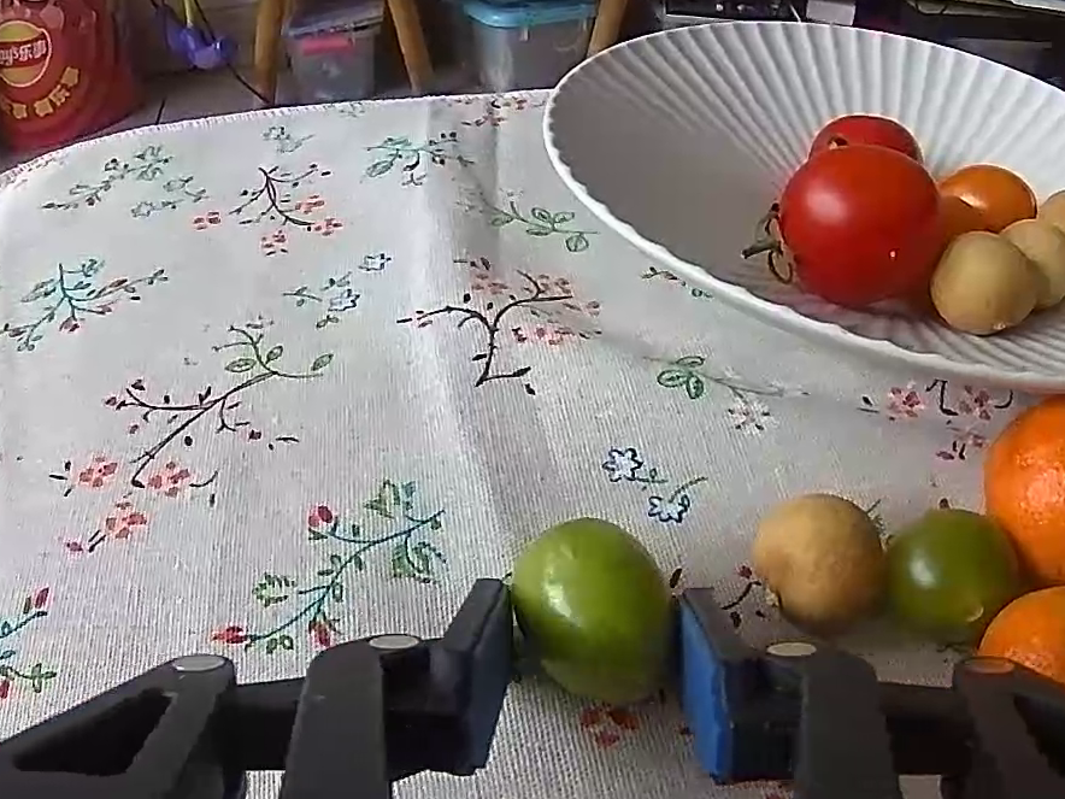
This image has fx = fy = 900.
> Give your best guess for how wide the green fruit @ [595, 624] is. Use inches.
The true width of the green fruit @ [595, 624] is 1.0in.
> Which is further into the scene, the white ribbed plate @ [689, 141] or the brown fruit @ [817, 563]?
Of the white ribbed plate @ [689, 141] and the brown fruit @ [817, 563], the more distant from the viewpoint is the white ribbed plate.
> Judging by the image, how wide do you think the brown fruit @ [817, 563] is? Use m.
The brown fruit @ [817, 563] measures 0.023m across.
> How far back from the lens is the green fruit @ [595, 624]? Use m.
The estimated depth of the green fruit @ [595, 624] from the camera is 0.138m.
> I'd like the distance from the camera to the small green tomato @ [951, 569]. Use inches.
The range from the camera to the small green tomato @ [951, 569] is 6.0in.
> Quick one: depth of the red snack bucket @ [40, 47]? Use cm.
The red snack bucket @ [40, 47] lies at roughly 95.3cm from the camera.
